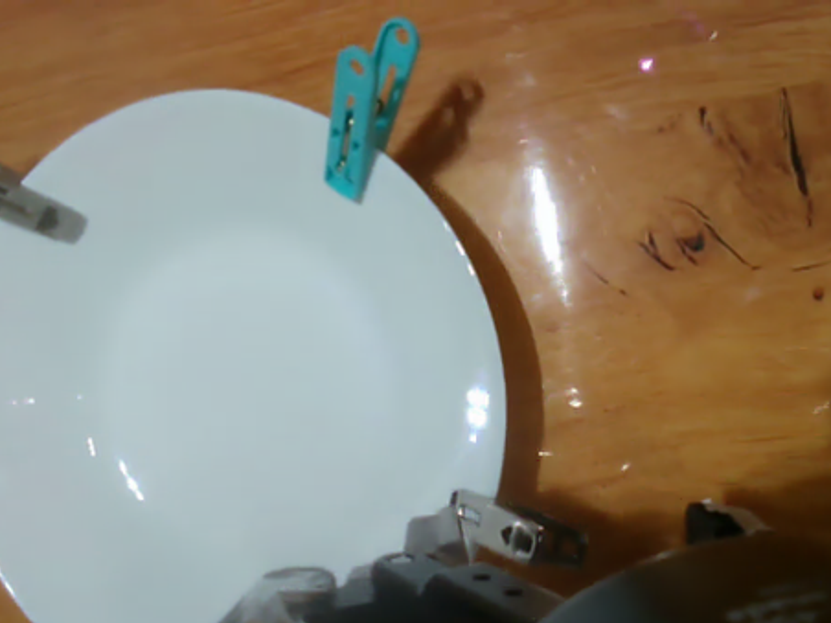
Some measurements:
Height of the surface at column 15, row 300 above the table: 27 mm.
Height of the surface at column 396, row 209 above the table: 29 mm.
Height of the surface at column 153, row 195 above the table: 20 mm.
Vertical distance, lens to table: 278 mm.
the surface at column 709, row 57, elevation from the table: 0 mm.
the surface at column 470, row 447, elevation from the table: 29 mm.
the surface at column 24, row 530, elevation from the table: 28 mm.
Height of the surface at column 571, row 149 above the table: 0 mm.
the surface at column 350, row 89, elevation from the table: 60 mm.
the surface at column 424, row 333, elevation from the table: 20 mm.
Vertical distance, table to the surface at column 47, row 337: 20 mm.
